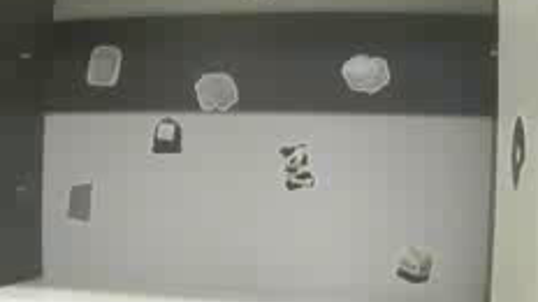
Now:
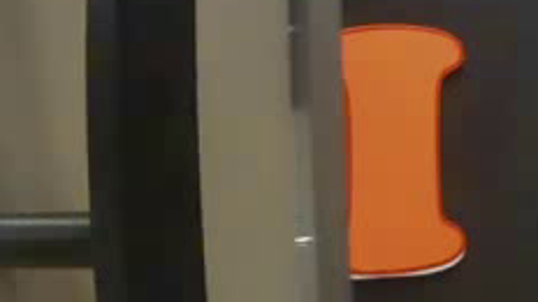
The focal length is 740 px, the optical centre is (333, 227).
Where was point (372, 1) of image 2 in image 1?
out of view
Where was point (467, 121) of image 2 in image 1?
out of view
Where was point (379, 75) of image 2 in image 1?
out of view
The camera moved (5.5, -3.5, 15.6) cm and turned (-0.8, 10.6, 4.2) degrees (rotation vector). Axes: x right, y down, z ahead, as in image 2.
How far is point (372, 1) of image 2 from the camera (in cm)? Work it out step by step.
In image 1: out of view, so can't triangulate
Estimated depth ~ 79.2 cm
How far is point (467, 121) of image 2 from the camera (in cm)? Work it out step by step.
In image 1: out of view, so can't triangulate
Estimated depth ~ 81.3 cm
